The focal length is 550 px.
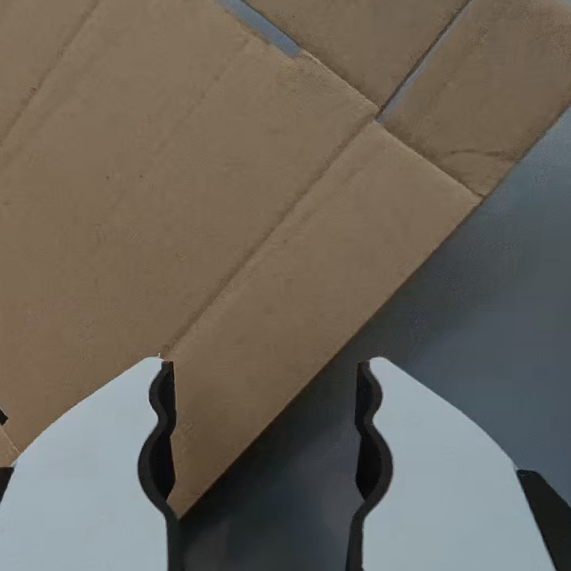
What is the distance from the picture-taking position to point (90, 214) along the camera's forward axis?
0.178 meters

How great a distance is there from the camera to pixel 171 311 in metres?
0.163

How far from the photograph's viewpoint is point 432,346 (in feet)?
0.581

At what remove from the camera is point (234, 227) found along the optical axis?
6.40 inches

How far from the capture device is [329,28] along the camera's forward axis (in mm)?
163

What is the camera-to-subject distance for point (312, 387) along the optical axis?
17.9 centimetres

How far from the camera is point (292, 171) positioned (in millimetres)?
161

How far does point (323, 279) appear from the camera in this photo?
15.1cm
